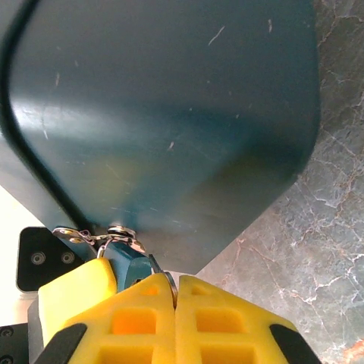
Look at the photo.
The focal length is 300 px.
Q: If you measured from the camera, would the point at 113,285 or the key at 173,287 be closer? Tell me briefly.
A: That's the key at 173,287.
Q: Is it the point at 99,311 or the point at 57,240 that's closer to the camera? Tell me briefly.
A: The point at 99,311 is closer.
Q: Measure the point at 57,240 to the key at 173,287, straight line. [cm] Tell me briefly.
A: Estimated: 13.4 cm.
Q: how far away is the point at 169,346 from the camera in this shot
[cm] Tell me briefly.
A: That's 5.8 cm.
